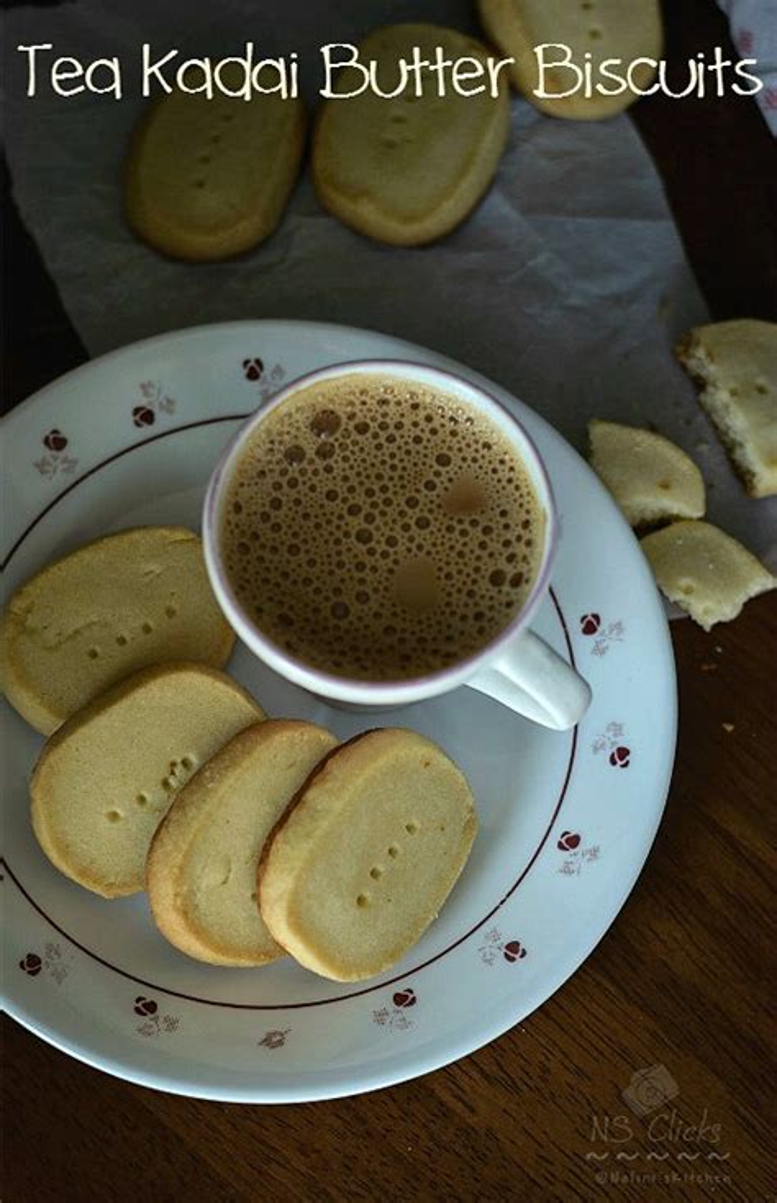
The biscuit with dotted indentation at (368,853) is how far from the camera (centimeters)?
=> about 47.9 centimeters
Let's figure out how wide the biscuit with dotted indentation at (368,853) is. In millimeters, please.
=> about 42 millimeters
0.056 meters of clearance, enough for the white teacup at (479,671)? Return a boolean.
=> false
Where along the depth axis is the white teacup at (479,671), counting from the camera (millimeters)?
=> about 440 millimeters
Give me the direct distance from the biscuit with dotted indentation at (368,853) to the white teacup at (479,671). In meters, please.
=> about 0.064 meters
